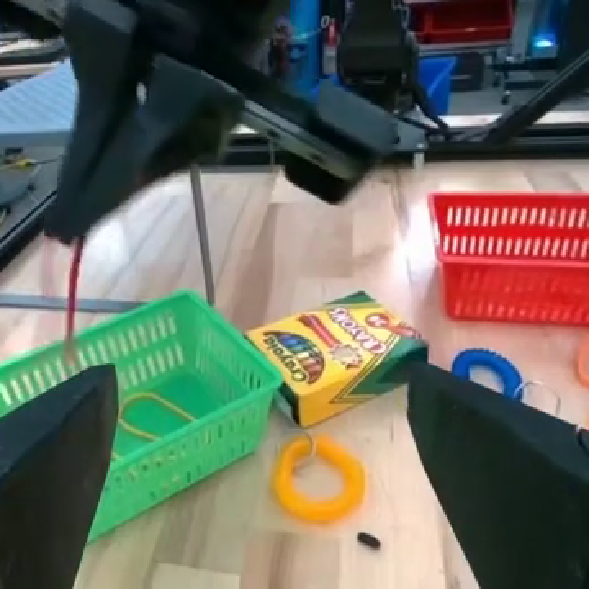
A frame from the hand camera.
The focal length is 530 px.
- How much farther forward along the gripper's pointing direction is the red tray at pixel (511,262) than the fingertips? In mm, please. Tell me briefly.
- The red tray at pixel (511,262): 239 millimetres.
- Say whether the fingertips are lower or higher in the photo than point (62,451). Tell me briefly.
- The fingertips are higher in the photo.
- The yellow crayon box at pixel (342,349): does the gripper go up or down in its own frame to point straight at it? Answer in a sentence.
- It's down.
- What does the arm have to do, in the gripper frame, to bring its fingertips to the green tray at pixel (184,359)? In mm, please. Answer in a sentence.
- You'd move 35 millimetres to the left, 109 millimetres down and 236 millimetres forward.
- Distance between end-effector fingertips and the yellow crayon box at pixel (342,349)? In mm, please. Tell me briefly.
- approx 238 millimetres
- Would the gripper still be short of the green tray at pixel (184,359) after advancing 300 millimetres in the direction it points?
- Nope
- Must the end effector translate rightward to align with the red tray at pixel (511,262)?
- Yep
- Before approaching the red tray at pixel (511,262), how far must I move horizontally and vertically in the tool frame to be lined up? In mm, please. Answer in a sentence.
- The sideways and vertical offset from the gripper's axis to the red tray at pixel (511,262) is 182 millimetres to the right and 40 millimetres down.
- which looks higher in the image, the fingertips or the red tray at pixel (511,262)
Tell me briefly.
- In the image, the red tray at pixel (511,262) appears higher than the fingertips.
